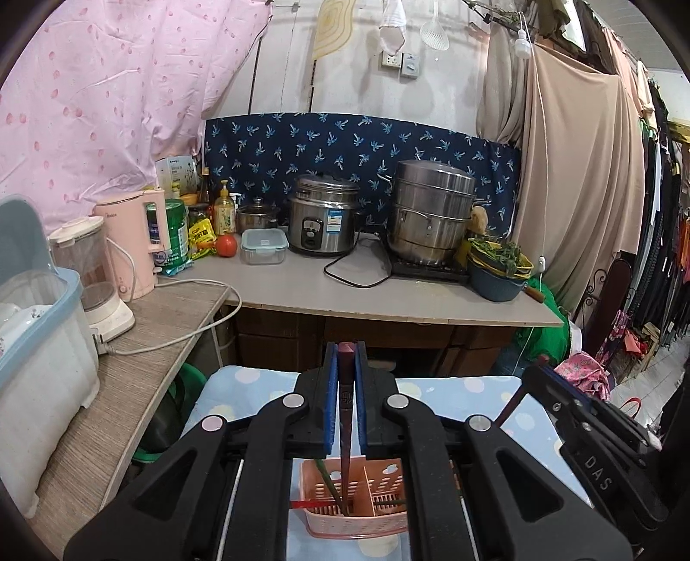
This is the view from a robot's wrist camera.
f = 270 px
(1) How far is the spot at (300, 348) from me, looking through this camera?
Solution: 83.4 cm
(2) I want to know how far the spot at (271, 134) is from the camera.
Solution: 95.4 cm
(3) Please report the distance between the lens and the spot at (520, 87).
Solution: 75.7 cm
(4) Estimate how far from the lens the spot at (148, 161) is.
Solution: 67.0 cm
(5) Distance between the spot at (300, 348) and the spot at (148, 161) please
Solution: 85.2 cm
(6) How much is the distance from the spot at (520, 87) to the spot at (271, 134)?
Solution: 114.8 cm
(7) Range to the spot at (416, 115)?
Solution: 101.6 cm
